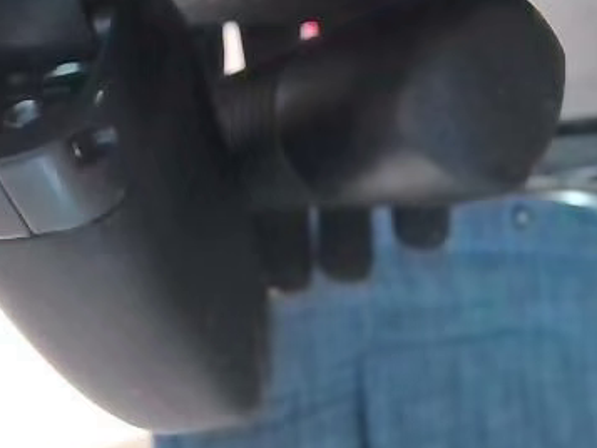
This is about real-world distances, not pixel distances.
distance the point at [385, 371] and the point at [19, 50]
No need to be exact. Answer in a sentence.
=> The real-world distance between the point at [385, 371] and the point at [19, 50] is approximately 15 centimetres.
distance the point at [114, 109] and the point at [188, 330]
No need to be exact. Answer in a sentence.
=> The real-world distance between the point at [114, 109] and the point at [188, 330] is approximately 4 centimetres.
distance the point at [455, 59] and the point at [525, 236]
No need to be exact. Answer in a sentence.
=> The real-world distance between the point at [455, 59] and the point at [525, 236] is approximately 18 centimetres.
From the camera, how far is the point at [188, 330]? No need to be exact. Answer in a sentence.
=> In camera coordinates, the point at [188, 330] has a depth of 9 centimetres.
